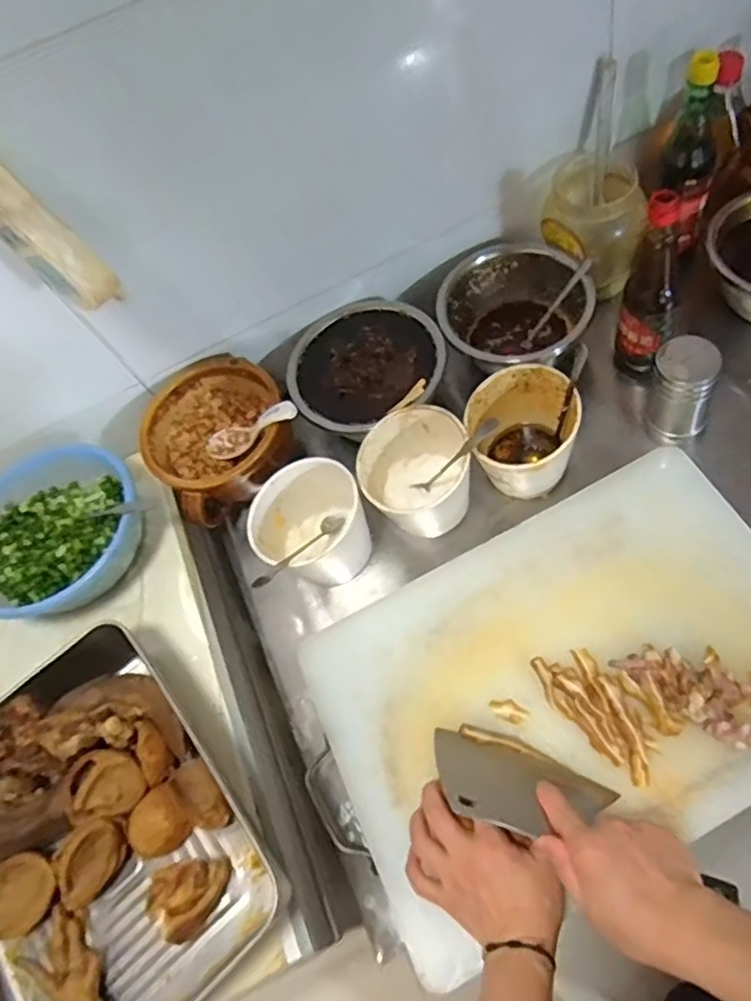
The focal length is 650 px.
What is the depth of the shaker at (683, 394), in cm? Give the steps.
Edges: (694, 334), (667, 442)
True span across the line of sight ≈ 11.5 cm
Span in pixels = sqrt((694 - 667)^2 + (442 - 334)^2) = 111 px
Depth = focal length * true span / span in pixels = 650 * 11.5 / 111 = 67.3 cm
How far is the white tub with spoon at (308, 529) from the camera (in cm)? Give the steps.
Edges: (317, 456), (317, 584)
True span across the line of sight ≈ 13.4 cm
Span in pixels = 584 - 456 = 128 px
Depth = focal length * true span / span in pixels = 650 * 13.4 / 128 = 68.0 cm
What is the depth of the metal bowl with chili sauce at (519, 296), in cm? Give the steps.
Edges: (435, 307), (595, 307)
True span across the line of sight ≈ 18.9 cm
Span in pixels = 595 - 435 = 160 px
Depth = focal length * true span / span in pixels = 650 * 18.9 / 160 = 76.8 cm
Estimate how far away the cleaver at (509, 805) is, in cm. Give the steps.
Edges: (443, 795), (733, 885)
True span across the line of sight ≈ 24.2 cm
Span in pixels = sqrt((733 - 443)^2 + (885 - 795)^2) = 304 px
Depth = focal length * true span / span in pixels = 650 * 24.2 / 304 = 51.7 cm
